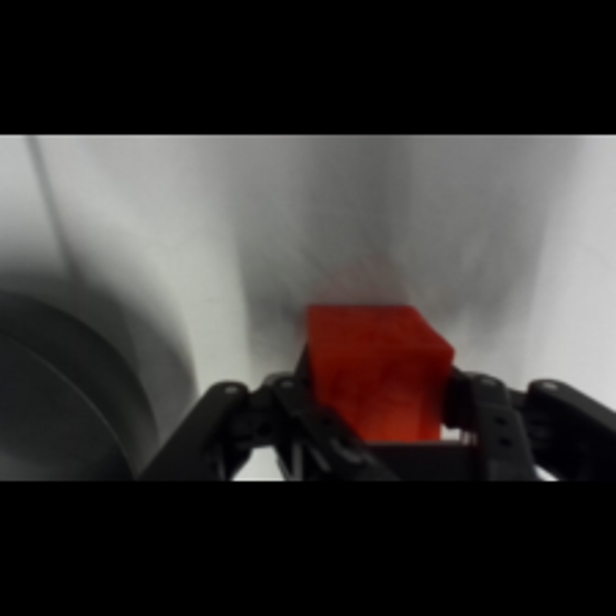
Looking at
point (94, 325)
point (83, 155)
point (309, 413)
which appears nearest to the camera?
point (309, 413)

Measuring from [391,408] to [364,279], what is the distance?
0.065 meters

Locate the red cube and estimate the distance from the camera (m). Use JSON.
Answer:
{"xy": [375, 367], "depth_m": 0.120}

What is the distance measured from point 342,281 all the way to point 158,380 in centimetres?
11.3

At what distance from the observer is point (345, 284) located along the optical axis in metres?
0.164

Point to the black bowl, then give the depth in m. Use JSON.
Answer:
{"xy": [61, 391], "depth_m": 0.182}

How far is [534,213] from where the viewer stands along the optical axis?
0.153m

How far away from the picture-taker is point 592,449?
0.099 metres

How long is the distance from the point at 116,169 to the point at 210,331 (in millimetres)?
85

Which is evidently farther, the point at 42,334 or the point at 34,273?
the point at 34,273

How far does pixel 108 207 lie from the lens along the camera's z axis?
0.505ft

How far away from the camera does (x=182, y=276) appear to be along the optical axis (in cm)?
16.3

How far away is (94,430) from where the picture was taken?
190 millimetres

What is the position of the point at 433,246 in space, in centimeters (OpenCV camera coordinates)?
(5.9, -3.1, 15.8)

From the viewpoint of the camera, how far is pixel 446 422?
128 millimetres

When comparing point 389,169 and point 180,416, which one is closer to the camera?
point 389,169

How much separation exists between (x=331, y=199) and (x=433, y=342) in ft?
0.254

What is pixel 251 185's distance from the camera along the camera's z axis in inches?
5.91

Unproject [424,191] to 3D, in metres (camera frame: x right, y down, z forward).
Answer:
(0.052, -0.055, 0.150)
